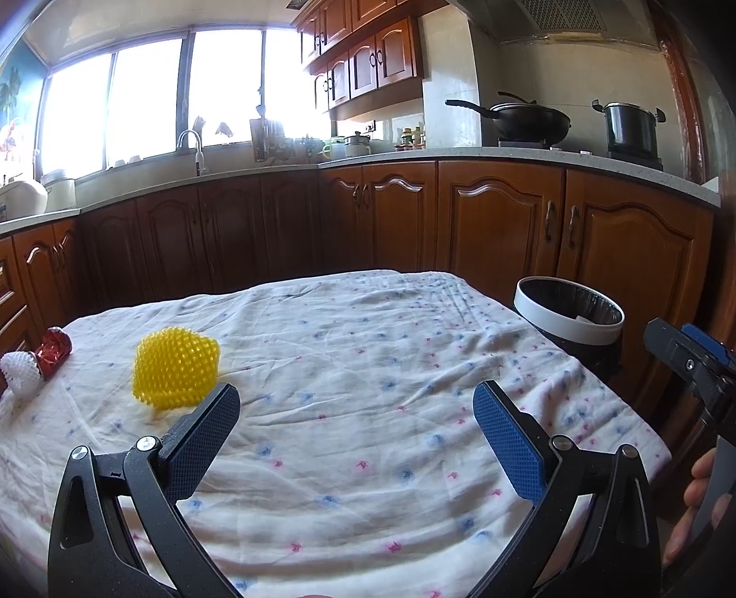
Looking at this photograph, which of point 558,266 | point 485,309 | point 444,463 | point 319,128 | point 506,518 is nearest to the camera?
point 506,518

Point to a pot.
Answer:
[630,129]

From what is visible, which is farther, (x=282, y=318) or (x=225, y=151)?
(x=225, y=151)

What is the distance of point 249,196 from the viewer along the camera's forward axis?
4.652ft

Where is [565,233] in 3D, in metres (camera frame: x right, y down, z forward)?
(0.557, -0.181, 0.582)

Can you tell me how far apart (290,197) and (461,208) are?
3.438ft

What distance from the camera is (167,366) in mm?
227

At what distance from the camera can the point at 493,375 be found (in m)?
0.263

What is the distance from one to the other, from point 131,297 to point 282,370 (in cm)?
145.4

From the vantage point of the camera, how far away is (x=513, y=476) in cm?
6.8

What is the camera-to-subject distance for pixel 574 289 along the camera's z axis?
16.49 inches

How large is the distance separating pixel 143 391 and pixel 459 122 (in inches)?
54.82

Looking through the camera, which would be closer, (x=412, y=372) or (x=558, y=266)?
(x=412, y=372)

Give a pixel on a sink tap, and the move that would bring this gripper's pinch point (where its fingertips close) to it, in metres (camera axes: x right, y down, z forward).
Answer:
(196, 150), offset (-1.120, -1.115, 1.443)

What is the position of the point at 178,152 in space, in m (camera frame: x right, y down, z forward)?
(-1.246, -1.063, 1.520)

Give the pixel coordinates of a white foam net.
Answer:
(20, 374)

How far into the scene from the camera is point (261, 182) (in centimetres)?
143.0

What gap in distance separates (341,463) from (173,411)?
0.172 m

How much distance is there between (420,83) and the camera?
1164 mm

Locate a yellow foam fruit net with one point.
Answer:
(175, 366)

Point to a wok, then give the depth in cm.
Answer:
[525,120], 69.0 cm

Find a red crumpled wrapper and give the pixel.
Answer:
(54, 350)

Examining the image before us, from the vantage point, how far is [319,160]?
1.891 metres
